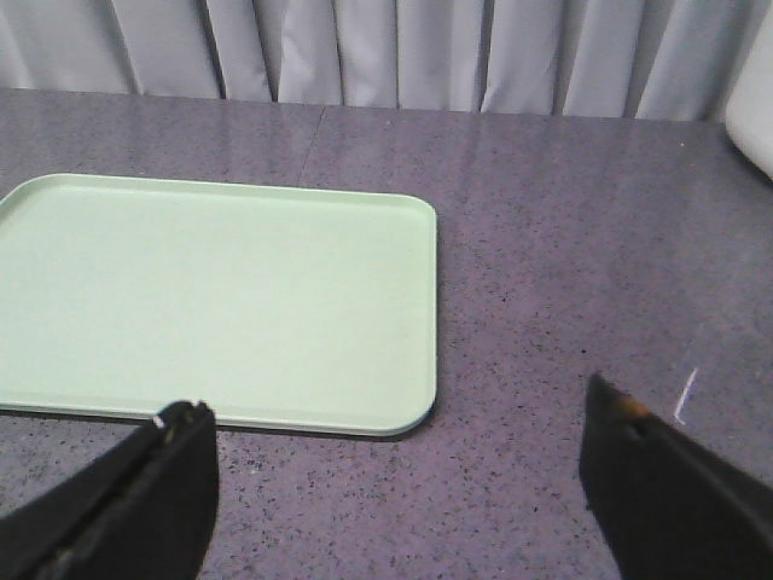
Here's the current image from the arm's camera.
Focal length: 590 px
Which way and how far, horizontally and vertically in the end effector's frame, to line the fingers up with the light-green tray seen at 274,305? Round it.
Left 8 centimeters and down 10 centimeters.
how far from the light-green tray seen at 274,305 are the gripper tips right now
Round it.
33 centimeters.
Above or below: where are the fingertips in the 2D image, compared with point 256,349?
Below.
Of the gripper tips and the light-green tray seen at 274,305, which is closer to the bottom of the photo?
The gripper tips.
